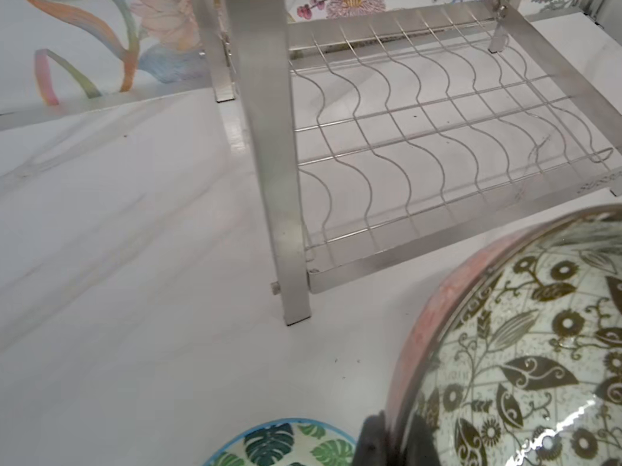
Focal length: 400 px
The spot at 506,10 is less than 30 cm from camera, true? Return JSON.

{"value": false}

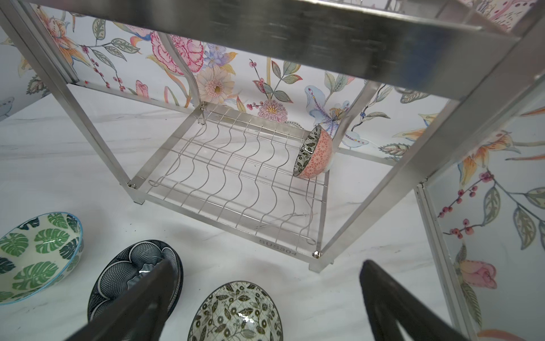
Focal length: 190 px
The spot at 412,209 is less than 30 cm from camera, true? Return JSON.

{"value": false}

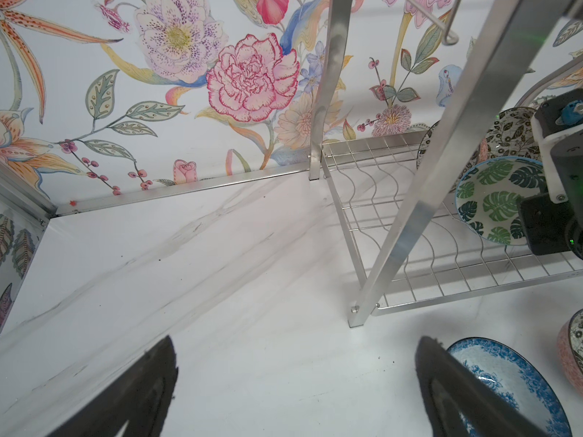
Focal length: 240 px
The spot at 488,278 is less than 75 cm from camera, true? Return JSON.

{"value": true}

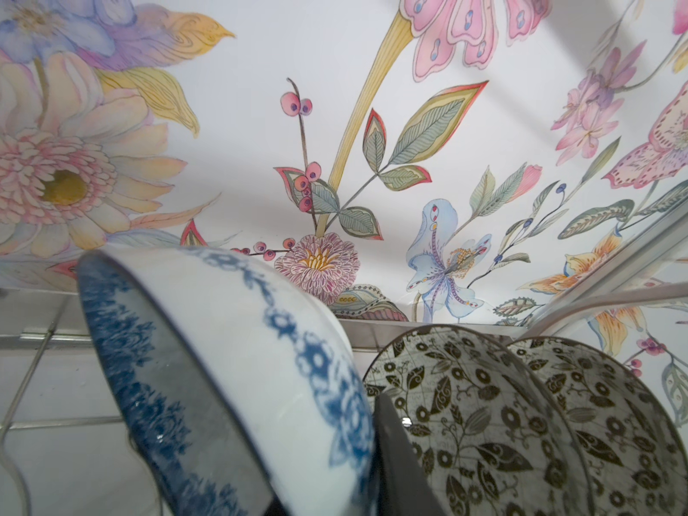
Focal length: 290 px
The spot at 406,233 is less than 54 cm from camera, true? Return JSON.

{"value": true}

